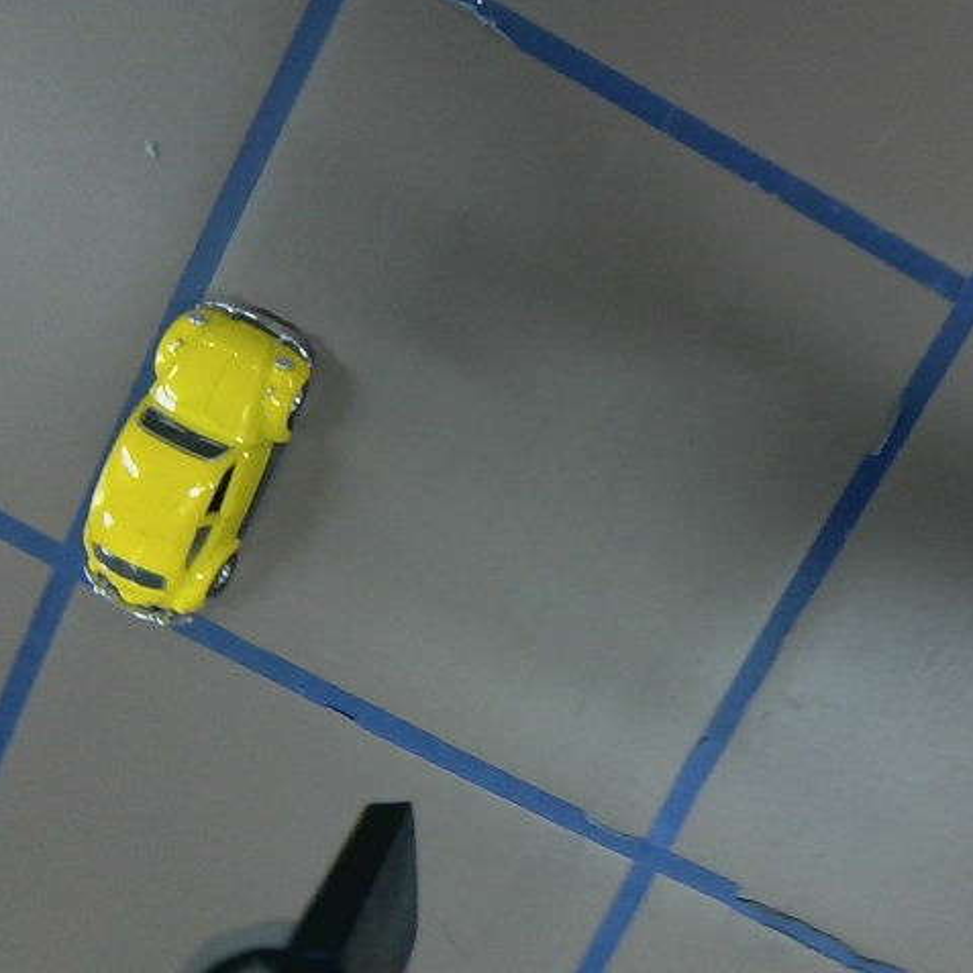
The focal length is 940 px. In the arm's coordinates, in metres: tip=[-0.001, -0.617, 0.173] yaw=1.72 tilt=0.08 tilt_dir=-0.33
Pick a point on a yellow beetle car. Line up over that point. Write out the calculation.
Yellow beetle car: pixel (194, 453)
Spot straight below the gripper: (677, 561)
Gap right in the picture ≈ -0.154 m
Gap up in the picture ≈ 0.043 m
Picture right, in the arm's axes = (cos(yaw), sin(yaw)) = (cos(1.72), sin(1.72)) = (-0.149, 0.989)
Picture up, in the arm's axes = (-sin(yaw), cos(yaw)) = (-0.989, -0.149)
Move = gap right * picture right + gap up * picture up = -0.154 * (-0.149, 0.989) + 0.043 * (-0.989, -0.149) = (-0.020, -0.159) m
New position = tip + move = (-0.001, -0.617) + (-0.020, -0.159) = (-0.021, -0.776) m
Distance to move = sqrt((-0.020)^2 + (-0.159)^2) = 0.160 m
Lined up to begin with (within 0.02 m)? 0.160 >= 0.02, so no
